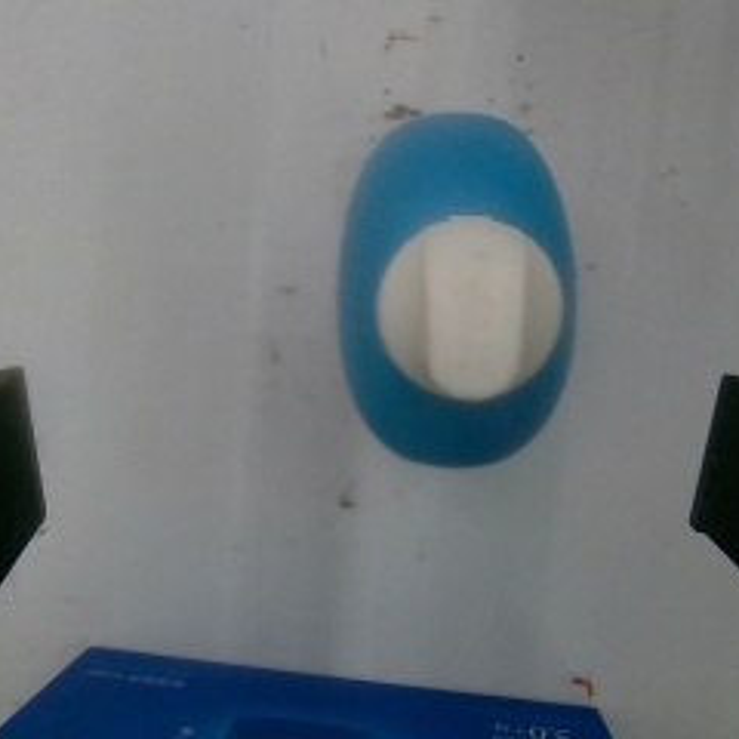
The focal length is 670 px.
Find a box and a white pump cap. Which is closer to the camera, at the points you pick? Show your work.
Box: pixel (124, 694), depth ≈ 29.1 cm
White pump cap: pixel (469, 306), depth ≈ 11.5 cm
Compare the depths: 11.5 < 29.1
Closer to the camera: white pump cap
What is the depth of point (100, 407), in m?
0.33
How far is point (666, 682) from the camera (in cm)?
29.4
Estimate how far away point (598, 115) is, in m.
0.29
